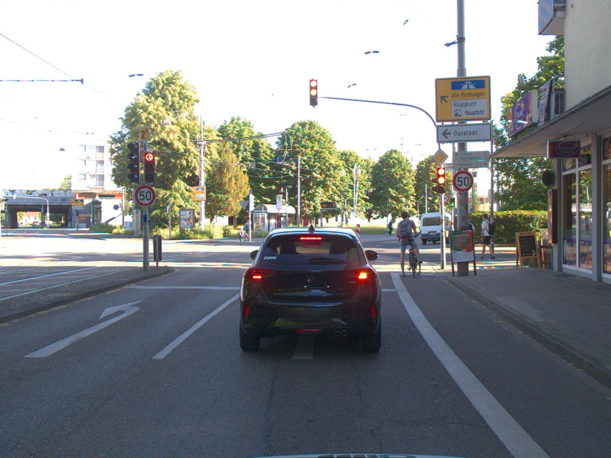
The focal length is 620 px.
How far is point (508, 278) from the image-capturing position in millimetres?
14871

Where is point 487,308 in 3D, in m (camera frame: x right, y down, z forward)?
(3.26, 1.36, 10.90)

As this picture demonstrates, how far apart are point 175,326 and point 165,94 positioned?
173 feet

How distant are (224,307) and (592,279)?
835cm

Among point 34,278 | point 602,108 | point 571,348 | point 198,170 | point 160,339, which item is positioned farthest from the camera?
point 198,170

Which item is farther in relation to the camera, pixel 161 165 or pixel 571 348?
pixel 161 165

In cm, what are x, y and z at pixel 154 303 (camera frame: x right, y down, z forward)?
(-281, 133, 1167)

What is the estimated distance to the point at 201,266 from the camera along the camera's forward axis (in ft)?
69.6

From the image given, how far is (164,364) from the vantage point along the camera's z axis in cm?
677

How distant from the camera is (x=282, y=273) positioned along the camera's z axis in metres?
6.99

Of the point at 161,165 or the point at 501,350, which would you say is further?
the point at 161,165

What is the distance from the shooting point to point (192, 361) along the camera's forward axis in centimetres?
687

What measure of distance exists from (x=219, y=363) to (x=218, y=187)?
5778 cm

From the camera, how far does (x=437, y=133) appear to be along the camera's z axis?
56.2 feet

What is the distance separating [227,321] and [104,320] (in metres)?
1.85

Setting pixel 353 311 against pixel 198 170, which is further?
pixel 198 170

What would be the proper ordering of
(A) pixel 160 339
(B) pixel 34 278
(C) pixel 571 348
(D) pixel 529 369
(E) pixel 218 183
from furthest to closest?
(E) pixel 218 183, (B) pixel 34 278, (A) pixel 160 339, (C) pixel 571 348, (D) pixel 529 369

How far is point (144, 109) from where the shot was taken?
5708 centimetres

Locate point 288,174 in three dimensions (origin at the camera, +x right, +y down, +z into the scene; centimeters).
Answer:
(-204, -624, 7367)

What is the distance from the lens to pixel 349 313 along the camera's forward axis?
6865 mm

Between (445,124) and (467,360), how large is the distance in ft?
37.7

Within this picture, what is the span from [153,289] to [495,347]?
28.7ft

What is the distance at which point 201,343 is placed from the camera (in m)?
7.80
